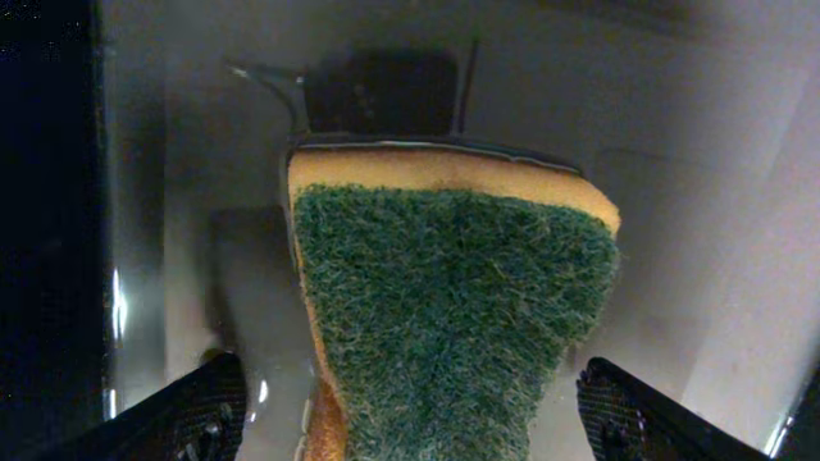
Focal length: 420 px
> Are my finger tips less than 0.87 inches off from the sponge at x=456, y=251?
no
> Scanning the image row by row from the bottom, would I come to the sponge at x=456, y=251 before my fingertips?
no
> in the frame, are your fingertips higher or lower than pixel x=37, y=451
higher
